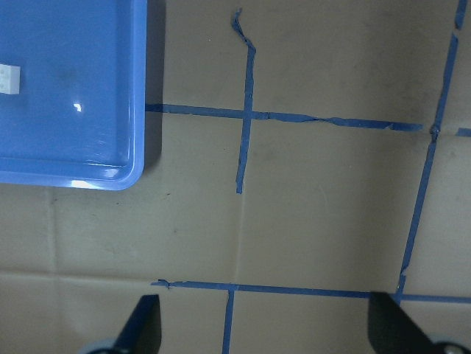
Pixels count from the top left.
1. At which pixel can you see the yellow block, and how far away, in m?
Not in frame.
